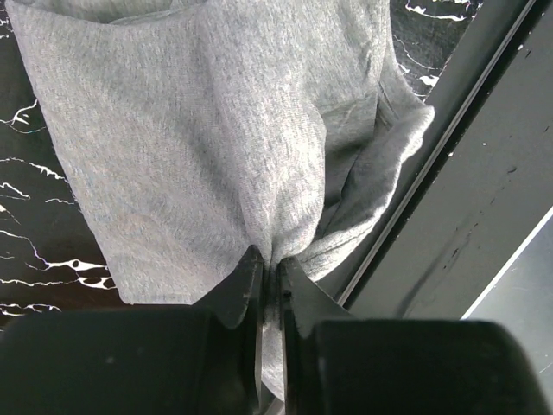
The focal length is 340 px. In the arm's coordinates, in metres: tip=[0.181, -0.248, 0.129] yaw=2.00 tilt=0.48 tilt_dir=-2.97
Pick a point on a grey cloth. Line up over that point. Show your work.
Grey cloth: pixel (252, 146)
Going straight down, the gripper lands at: (273, 254)
Error right in the image ≈ -0.008 m
Error up in the image ≈ 0.048 m
Image right, in the arm's axes = (cos(yaw), sin(yaw)) = (cos(2.00), sin(2.00)) = (-0.416, 0.909)
Image up, in the arm's axes = (-sin(yaw), cos(yaw)) = (-0.909, -0.416)
Move = error right * image right + error up * image up = -0.008 * (-0.416, 0.909) + 0.048 * (-0.909, -0.416) = (-0.040, -0.027) m
New position = tip + move = (0.181, -0.248) + (-0.040, -0.027) = (0.141, -0.275) m
Distance to move = sqrt((-0.040)^2 + (-0.027)^2) = 0.048 m
Lined up before the move (within 0.02 m)? 0.048 >= 0.02, so no
